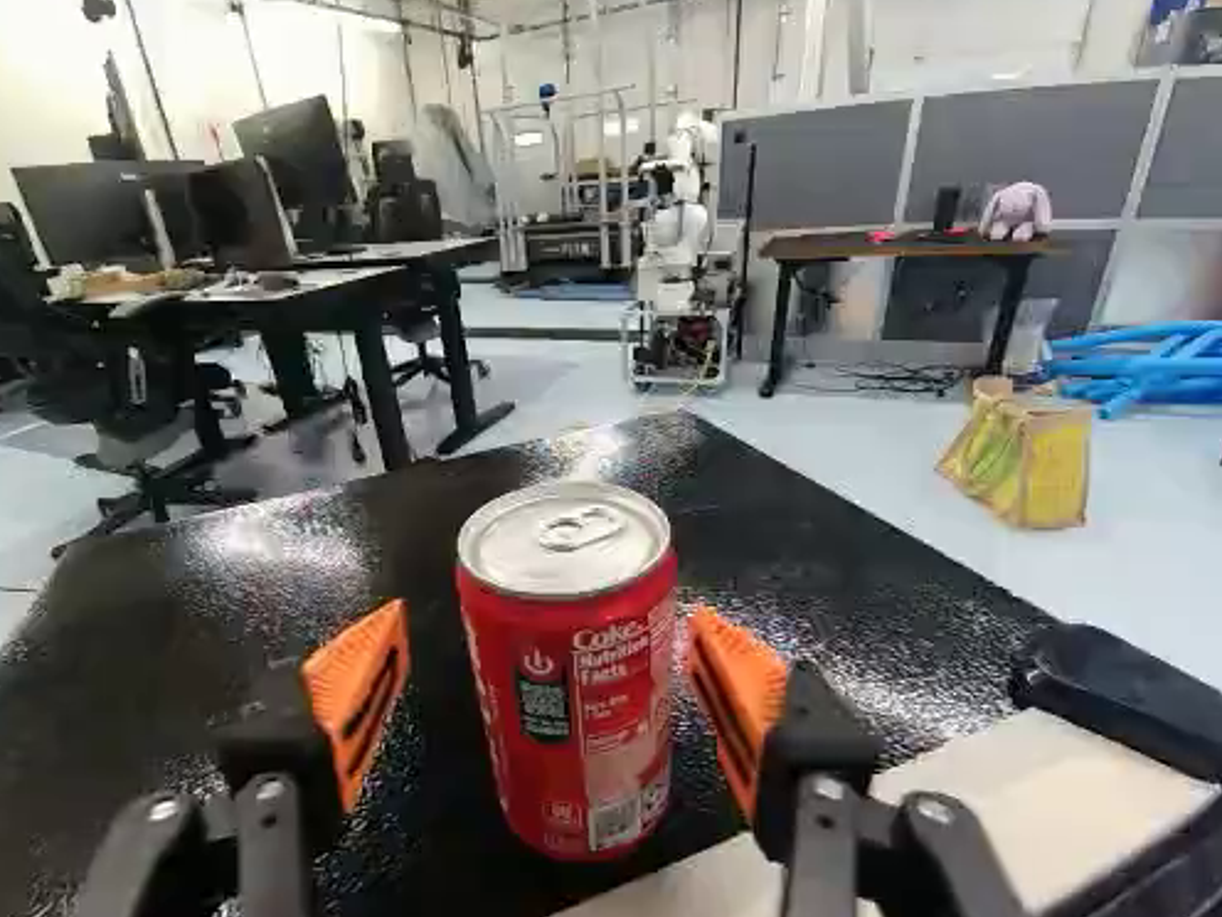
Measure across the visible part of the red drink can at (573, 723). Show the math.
Physical size ≈ 11.3 cm
Opposite edges: (561, 479), (581, 861)
Size in pixels = √((581 - 561)² + (861 - 479)²) = 383 px
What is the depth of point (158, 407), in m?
1.772
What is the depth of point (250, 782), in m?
0.118
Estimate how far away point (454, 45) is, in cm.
639.5
